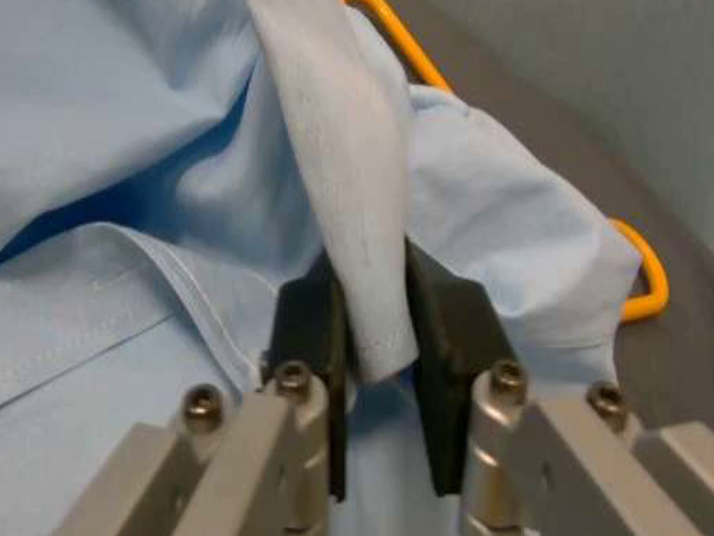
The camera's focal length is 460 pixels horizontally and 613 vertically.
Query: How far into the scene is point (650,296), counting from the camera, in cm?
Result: Around 33.2cm.
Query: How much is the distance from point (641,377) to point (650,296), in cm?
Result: Around 5.6cm.
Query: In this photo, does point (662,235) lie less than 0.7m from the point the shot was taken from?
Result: Yes.
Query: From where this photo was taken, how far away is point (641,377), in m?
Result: Around 0.298m.
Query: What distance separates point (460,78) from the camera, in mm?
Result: Around 428mm.
